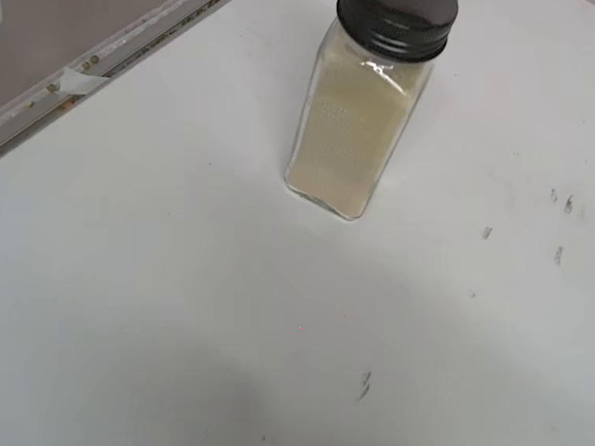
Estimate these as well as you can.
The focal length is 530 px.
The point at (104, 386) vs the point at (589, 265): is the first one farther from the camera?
no
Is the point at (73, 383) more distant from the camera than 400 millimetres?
no
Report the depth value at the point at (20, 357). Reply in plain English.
The camera sees the point at (20, 357) at a depth of 199 millimetres.
